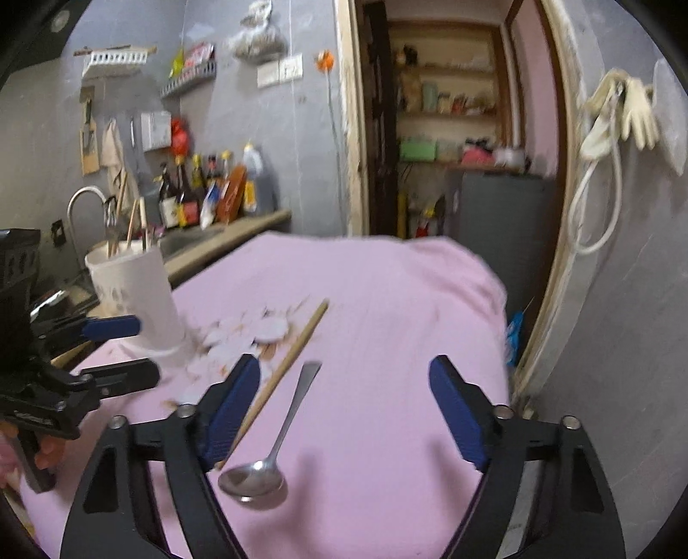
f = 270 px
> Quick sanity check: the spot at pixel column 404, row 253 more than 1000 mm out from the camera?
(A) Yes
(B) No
B
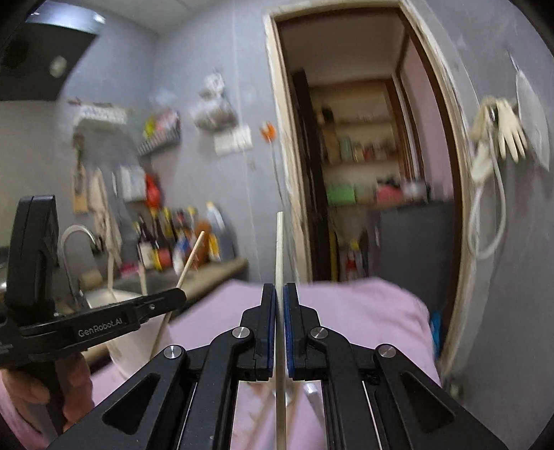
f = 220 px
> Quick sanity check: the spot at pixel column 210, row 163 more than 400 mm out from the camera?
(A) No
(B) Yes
B
